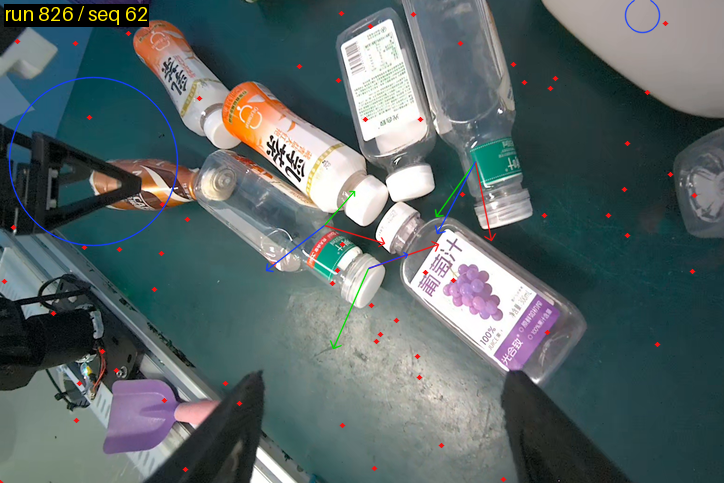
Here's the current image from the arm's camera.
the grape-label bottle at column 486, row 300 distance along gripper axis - 11 cm.
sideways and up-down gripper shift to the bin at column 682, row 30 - Right 17 cm, up 9 cm.
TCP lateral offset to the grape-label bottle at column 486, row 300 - Right 8 cm.
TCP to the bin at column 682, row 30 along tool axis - 14 cm.
